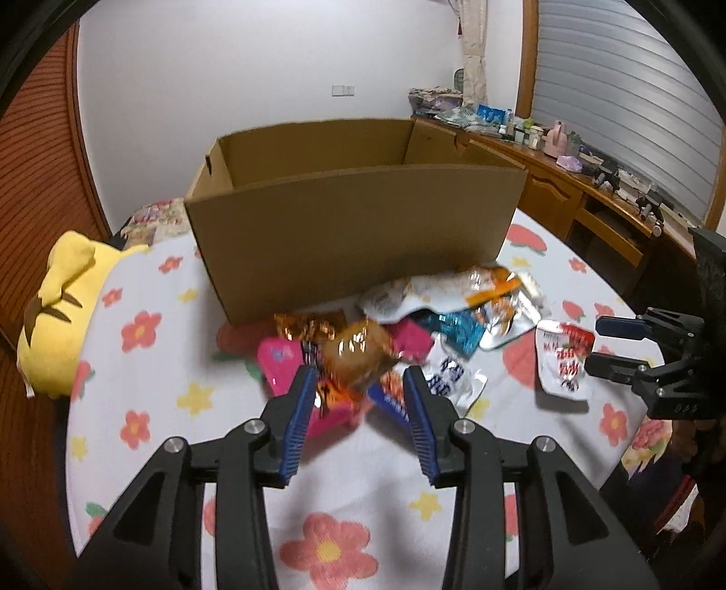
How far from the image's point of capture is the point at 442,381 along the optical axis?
0.591 feet

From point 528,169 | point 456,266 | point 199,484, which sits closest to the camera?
point 199,484

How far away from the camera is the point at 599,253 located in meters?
1.099

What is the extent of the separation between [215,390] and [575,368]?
0.295 metres

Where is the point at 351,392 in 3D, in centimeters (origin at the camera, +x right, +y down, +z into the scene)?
(-0.6, 5.9, 17.1)

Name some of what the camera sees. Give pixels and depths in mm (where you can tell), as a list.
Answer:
- yellow plush toy (64, 313)
- wooden sideboard (590, 195): 889 mm
- brown-orange packet (359, 359): 178 mm
- pink packet (284, 366): 174 mm
- open cardboard box (350, 227): 201 mm

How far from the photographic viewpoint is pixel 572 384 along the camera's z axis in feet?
0.582

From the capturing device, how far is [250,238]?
0.176 metres

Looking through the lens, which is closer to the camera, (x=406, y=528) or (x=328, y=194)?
(x=406, y=528)

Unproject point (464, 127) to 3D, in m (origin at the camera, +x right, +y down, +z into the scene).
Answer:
(0.660, -1.110, 1.452)

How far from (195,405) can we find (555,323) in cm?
32.9

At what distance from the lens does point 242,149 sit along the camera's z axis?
1.033 feet

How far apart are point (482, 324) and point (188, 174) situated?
83.24 inches

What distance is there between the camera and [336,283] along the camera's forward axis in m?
0.240

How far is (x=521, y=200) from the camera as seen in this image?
4.182 ft

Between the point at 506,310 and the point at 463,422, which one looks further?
the point at 506,310

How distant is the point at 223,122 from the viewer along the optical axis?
143.6 cm

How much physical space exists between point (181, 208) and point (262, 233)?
3.811 feet
